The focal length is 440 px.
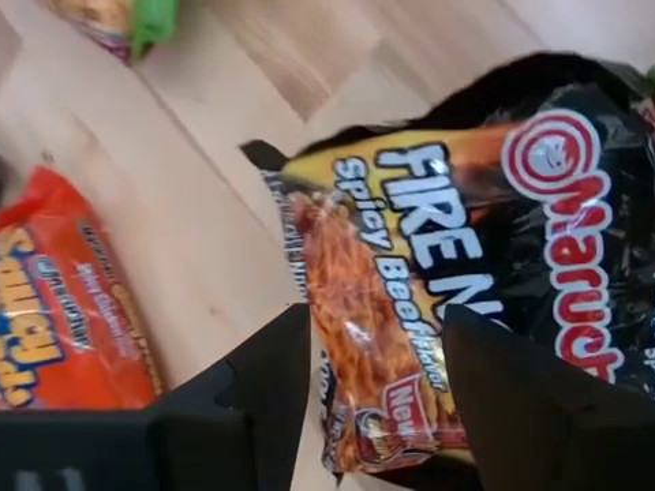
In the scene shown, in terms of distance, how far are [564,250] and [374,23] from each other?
0.106 m

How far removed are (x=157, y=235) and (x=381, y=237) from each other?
0.433ft

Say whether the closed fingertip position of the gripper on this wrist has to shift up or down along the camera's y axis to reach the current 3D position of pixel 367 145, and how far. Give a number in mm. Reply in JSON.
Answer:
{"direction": "up", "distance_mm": 50}

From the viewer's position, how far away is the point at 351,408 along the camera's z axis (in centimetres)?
14.3

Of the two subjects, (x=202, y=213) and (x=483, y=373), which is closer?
(x=483, y=373)

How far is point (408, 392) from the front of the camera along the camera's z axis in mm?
136

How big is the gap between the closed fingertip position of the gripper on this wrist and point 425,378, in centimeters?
3.6

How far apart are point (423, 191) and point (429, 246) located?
0.016 m

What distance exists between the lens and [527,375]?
68 millimetres

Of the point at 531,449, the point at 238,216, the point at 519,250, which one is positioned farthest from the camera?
the point at 238,216

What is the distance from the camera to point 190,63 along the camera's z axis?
0.199 meters

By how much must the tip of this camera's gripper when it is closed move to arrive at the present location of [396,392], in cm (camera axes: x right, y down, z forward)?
(0.8, 2.6, 2.9)

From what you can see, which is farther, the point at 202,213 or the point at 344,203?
the point at 202,213

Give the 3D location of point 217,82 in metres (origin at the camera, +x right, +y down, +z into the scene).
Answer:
(-0.048, -0.071, 0.195)

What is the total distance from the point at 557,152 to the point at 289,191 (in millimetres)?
81

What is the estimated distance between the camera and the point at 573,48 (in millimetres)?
139

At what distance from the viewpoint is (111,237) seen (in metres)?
0.232

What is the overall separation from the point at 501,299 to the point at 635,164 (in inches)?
1.93

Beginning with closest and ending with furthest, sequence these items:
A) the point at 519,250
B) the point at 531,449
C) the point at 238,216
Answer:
the point at 531,449
the point at 519,250
the point at 238,216

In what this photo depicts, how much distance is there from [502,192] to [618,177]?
0.029 m

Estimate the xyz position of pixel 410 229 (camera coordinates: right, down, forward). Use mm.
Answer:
(25, -5, 131)

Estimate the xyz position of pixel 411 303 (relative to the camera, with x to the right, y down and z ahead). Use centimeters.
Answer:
(2.5, 1.8, 13.3)

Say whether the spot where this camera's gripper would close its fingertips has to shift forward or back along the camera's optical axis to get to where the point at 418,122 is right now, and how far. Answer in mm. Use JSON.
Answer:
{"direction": "forward", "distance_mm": 23}

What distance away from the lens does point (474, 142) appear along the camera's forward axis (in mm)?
122

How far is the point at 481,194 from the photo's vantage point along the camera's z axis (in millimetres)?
123

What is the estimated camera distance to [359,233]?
0.137 m

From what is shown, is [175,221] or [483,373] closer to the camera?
[483,373]
